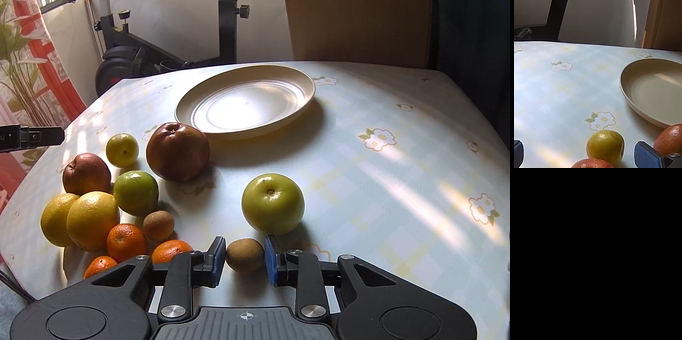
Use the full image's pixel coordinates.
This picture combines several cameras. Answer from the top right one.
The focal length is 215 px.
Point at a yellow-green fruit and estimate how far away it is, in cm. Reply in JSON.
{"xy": [605, 143], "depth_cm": 23.6}
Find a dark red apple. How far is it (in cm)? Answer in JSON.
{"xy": [680, 139], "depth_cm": 22.8}
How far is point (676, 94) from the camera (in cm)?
37.5
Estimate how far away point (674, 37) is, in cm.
54.0
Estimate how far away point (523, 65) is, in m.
0.428
